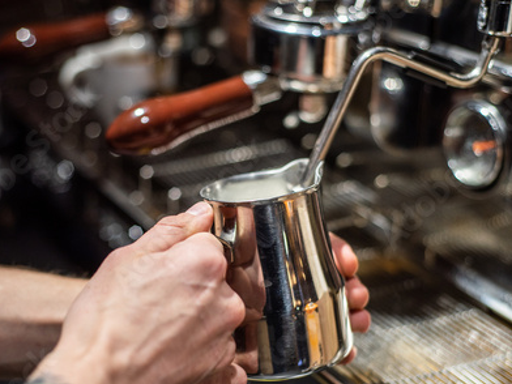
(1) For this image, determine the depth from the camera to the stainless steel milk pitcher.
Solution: 65.4 cm
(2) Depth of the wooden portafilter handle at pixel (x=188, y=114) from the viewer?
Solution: 75.8 cm
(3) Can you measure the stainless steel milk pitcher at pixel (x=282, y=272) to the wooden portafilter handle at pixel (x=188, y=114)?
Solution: 15.0 cm
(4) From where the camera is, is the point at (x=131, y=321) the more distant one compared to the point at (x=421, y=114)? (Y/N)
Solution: N
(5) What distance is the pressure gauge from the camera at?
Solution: 81.3 cm
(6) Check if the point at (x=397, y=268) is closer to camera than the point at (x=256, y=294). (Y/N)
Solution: N
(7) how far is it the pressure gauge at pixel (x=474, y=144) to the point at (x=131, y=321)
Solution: 31.1 cm
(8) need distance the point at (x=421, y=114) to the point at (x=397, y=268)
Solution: 11.4 cm
